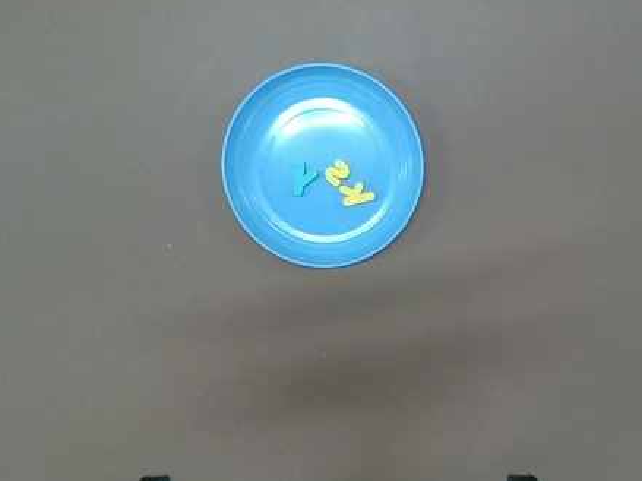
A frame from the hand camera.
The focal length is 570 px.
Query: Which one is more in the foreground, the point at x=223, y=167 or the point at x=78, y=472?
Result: point at x=223, y=167
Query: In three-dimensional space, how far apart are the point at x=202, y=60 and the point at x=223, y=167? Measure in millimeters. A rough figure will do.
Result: 108
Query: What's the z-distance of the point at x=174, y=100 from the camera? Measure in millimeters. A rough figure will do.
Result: 586
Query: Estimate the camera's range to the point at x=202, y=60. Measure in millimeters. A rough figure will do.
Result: 579
